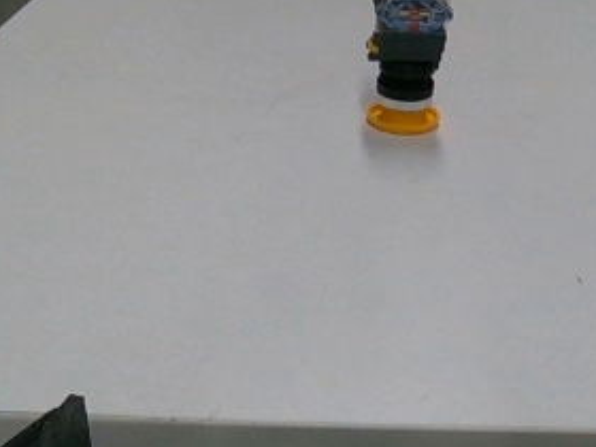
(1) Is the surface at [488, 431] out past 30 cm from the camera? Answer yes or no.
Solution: no
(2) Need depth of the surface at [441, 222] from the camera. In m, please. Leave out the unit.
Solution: 0.37
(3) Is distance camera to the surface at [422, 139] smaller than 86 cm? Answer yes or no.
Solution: yes
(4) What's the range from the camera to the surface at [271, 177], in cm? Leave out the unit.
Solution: 40
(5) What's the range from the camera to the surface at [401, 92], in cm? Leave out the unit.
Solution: 44
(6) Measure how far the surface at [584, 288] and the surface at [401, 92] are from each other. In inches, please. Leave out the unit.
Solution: 6
